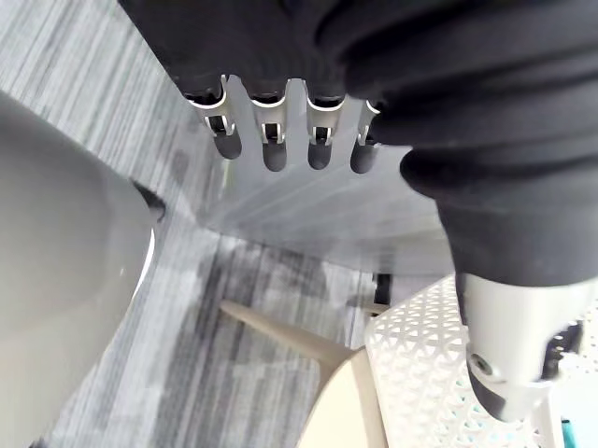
Camera-to-point x=394, y=174 range in inches? Digits only. 10.4
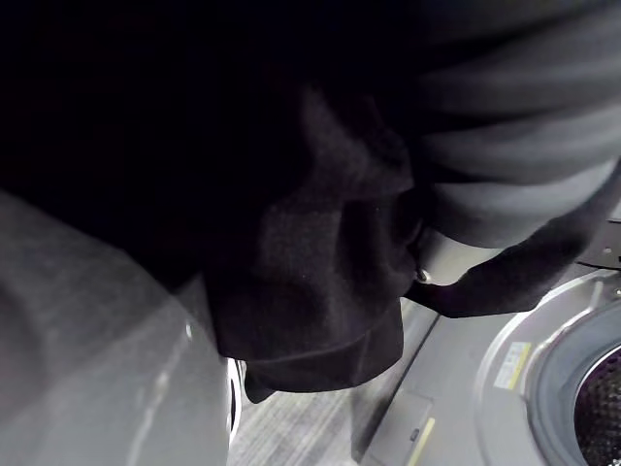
Camera-to-point x=115, y=325 range in inches? Digits only. 3.6
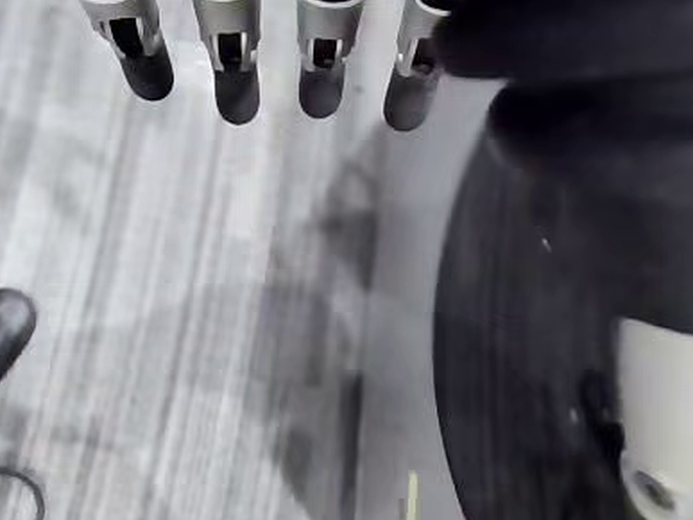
Camera-to-point x=285, y=271 range in inches? Digits only. 26.3
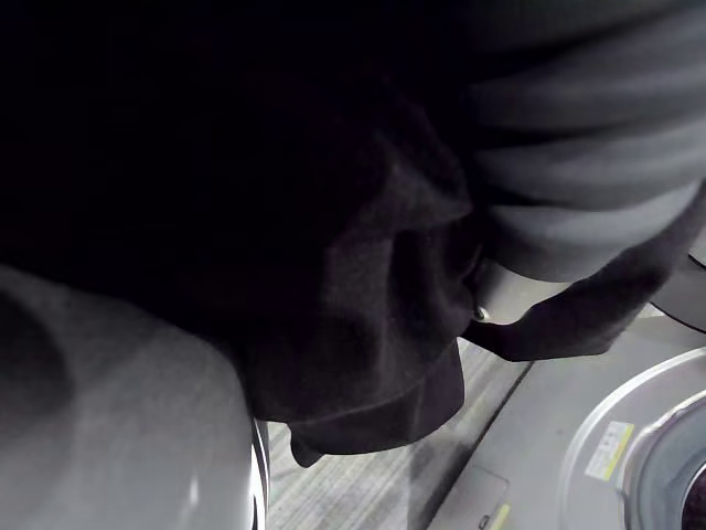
Camera-to-point x=576, y=258 range in inches? Digits only. 2.6
